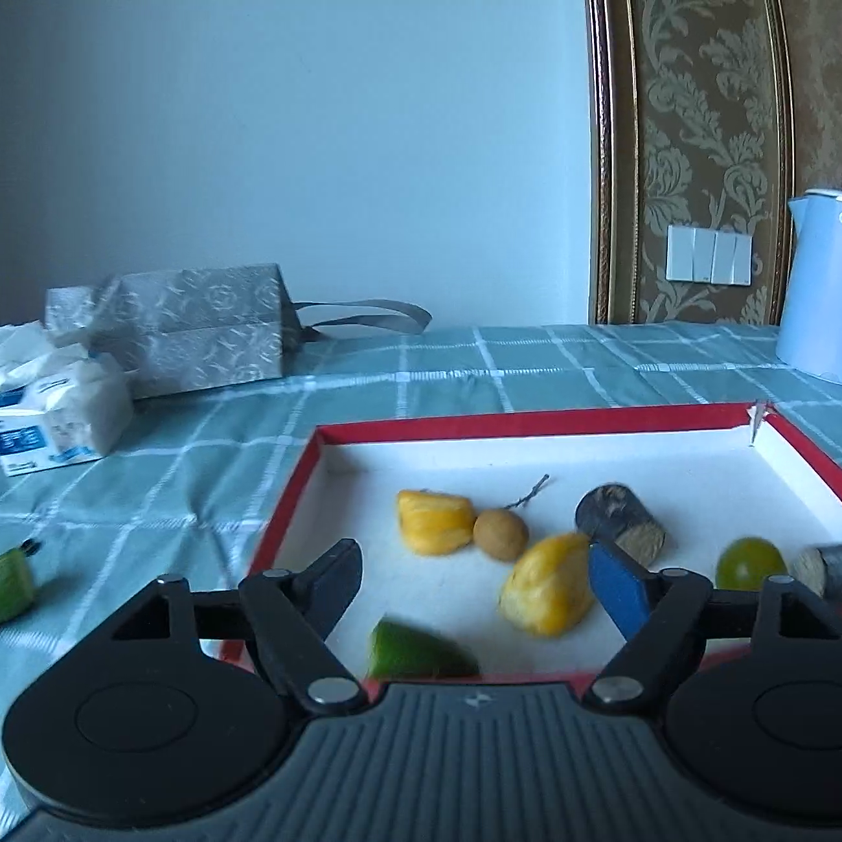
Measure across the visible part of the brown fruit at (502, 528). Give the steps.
True span: about 2.3 cm
Edges: (489, 555), (511, 512)
Span in pixels = sqrt((511 - 489)^2 + (555 - 512)^2) = 48 px
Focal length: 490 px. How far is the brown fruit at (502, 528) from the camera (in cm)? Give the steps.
Depth = focal length * true span / span in pixels = 490 * 2.3 / 48 = 23.5 cm
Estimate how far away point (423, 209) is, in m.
0.651
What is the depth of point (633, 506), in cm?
21.8
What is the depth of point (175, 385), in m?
0.418
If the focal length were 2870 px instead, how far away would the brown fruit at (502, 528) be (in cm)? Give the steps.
Depth = focal length * true span / span in pixels = 2870 * 2.3 / 48 = 137.5 cm
